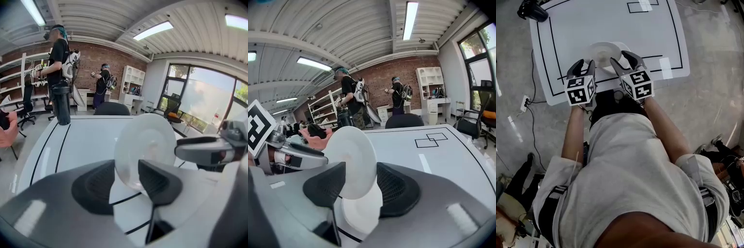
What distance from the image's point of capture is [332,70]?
7.952 feet

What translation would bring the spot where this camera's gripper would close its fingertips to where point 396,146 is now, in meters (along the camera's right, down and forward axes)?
(0.138, 0.045, 0.228)

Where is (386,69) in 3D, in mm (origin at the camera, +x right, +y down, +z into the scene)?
(652, -2196, 2604)

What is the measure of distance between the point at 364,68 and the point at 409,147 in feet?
11.523

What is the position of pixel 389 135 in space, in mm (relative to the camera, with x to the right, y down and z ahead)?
(103, 70, 435)

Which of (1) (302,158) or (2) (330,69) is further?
(2) (330,69)

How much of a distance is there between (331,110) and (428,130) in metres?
4.058

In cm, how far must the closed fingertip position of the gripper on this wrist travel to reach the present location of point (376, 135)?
37.3

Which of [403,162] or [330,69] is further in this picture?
[330,69]

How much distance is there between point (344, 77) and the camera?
103.7 cm

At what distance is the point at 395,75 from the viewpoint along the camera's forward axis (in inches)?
103.50

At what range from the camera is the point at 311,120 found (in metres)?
3.981

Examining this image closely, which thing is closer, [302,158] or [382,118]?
[302,158]

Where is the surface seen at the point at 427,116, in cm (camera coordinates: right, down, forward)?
(193.2, -26.8, 231.7)

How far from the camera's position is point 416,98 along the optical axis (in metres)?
2.723

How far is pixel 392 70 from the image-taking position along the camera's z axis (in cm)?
257.6

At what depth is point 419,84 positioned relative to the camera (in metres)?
2.443

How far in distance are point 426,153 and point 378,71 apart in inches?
131.60

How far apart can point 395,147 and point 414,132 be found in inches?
6.79

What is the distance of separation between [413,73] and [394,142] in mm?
3311

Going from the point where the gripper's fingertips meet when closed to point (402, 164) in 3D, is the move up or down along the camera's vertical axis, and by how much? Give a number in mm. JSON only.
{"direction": "down", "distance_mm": 80}

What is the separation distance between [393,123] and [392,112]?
55.81 inches

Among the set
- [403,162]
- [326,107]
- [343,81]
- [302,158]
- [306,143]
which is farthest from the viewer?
[326,107]

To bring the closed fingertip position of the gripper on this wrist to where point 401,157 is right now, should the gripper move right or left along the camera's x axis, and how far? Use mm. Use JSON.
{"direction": "right", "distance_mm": 137}

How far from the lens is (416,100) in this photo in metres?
2.749

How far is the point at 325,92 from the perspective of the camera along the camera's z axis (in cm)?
344.7

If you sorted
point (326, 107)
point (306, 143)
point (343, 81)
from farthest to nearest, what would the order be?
1. point (326, 107)
2. point (306, 143)
3. point (343, 81)
